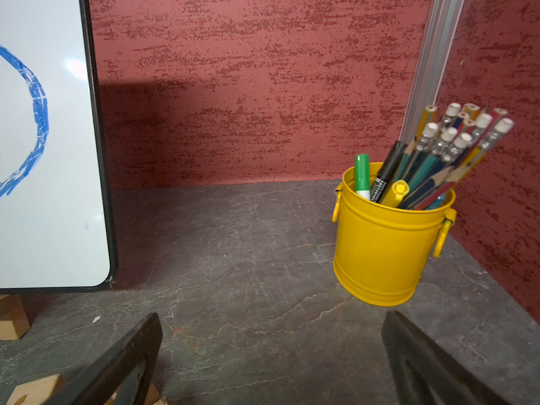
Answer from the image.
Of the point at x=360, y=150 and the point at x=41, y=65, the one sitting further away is the point at x=360, y=150.
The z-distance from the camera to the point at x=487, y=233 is 32.2 cm.
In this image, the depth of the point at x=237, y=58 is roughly 39.3 cm.
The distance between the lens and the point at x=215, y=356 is 21.2 cm.
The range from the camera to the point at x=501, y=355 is 20.2 cm.
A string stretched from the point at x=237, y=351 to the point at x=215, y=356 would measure 2.0 cm.
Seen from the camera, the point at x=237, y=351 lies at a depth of 21.4 cm.
